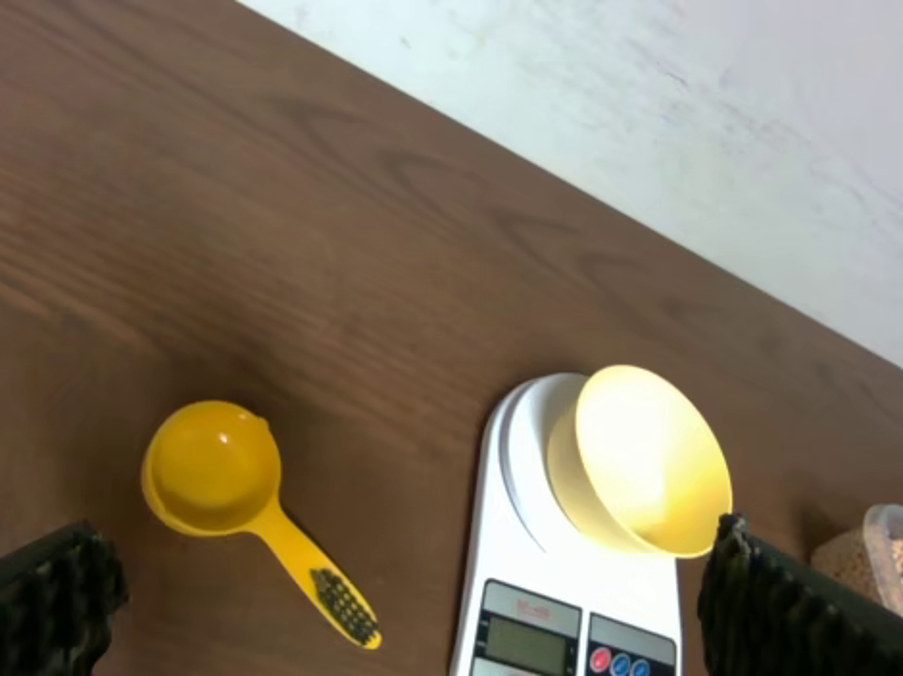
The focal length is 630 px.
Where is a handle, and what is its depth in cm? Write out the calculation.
Position in the image: (331, 594)
Edge pixels: (262, 515), (378, 644)
Size in pixels = √((378 - 262)² + (644 - 515)²) = 173 px
Real size ≈ 9.2 cm
Distance = focal length · real size / size in pixels = 630 · 9.2 / 173 = 33.5 cm
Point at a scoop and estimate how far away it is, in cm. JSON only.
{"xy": [212, 469], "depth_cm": 31.4}
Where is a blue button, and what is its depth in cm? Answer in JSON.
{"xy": [623, 661], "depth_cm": 36.4}
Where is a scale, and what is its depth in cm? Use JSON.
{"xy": [571, 605], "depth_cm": 36.3}
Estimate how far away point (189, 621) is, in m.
0.290
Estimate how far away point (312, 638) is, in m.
0.311
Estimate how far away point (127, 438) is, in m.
0.318
